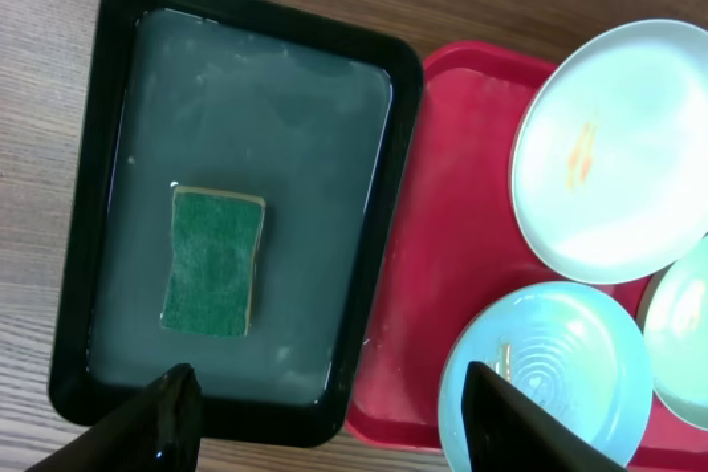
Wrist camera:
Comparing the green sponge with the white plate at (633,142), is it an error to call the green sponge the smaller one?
No.
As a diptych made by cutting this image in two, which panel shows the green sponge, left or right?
Left.
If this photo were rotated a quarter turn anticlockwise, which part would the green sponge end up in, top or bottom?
Bottom.
